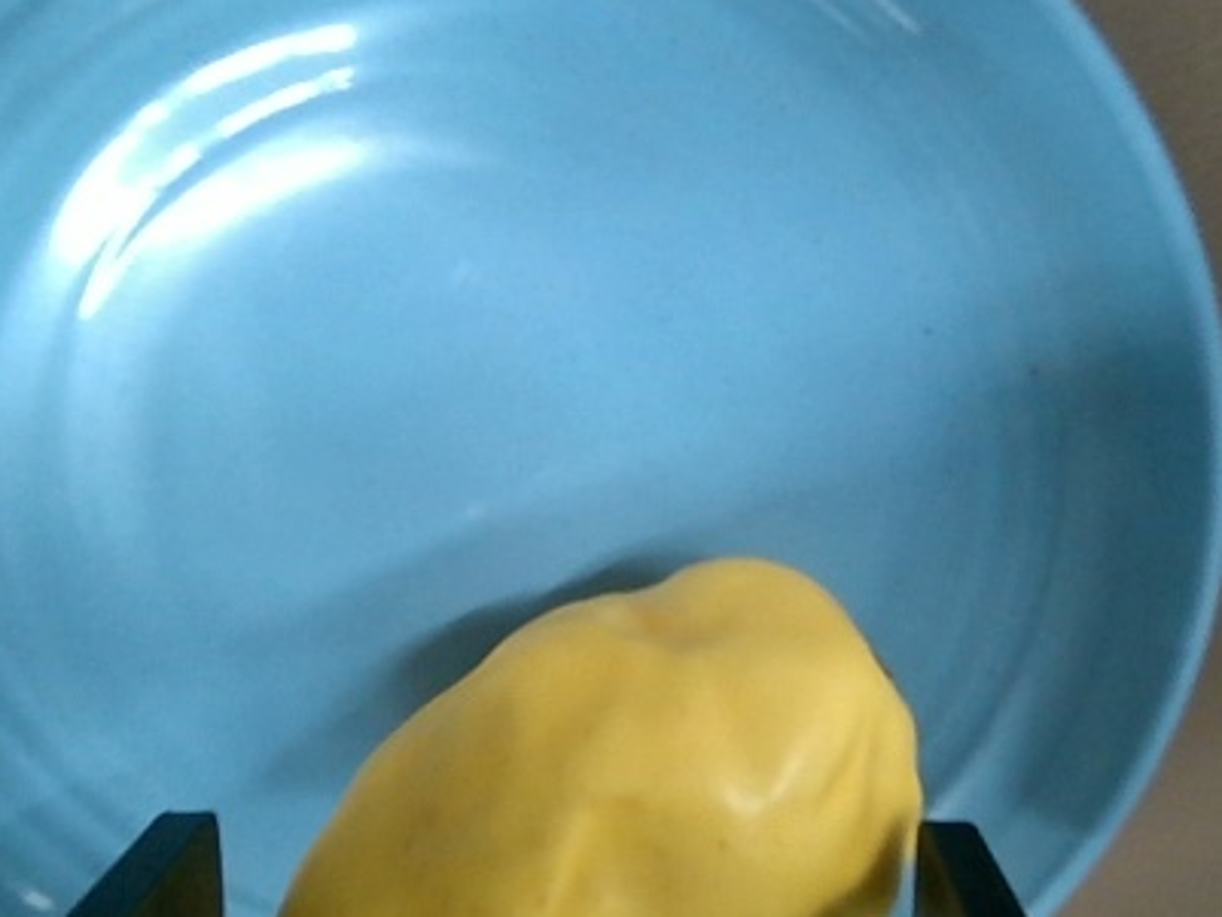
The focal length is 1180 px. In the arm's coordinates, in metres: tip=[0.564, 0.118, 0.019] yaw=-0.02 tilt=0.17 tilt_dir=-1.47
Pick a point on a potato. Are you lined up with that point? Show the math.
Potato: pixel (601, 851)
Spot straight below the gripper: (579, 845)
Offset right in the image ≈ 0.004 m
Offset up in the image ≈ 0.019 m
Image right, in the arm's axes = (cos(yaw), sin(yaw)) = (cos(-0.02), sin(-0.02)) = (1.000, -0.020)
Image up, in the arm's axes = (-sin(yaw), cos(yaw)) = (0.020, 1.000)
Move = offset right × image right + offset up × image up = 0.004 × (1.000, -0.020) + 0.019 × (0.020, 1.000) = (0.004, 0.019) m
Target = tip + move = (0.564, 0.118) + (0.004, 0.019) = (0.568, 0.137) m
Distance to move = √(0.004² + 0.019²) = 0.019 m
Lined up (within 0.02 m)? 0.019 < 0.02, so yes
